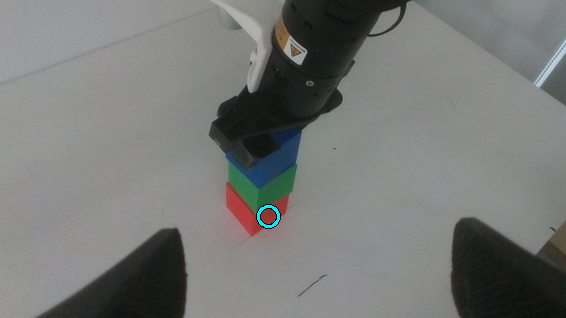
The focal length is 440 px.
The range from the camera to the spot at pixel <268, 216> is 0.488 metres.
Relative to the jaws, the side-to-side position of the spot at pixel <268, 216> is 0.048 metres to the left.
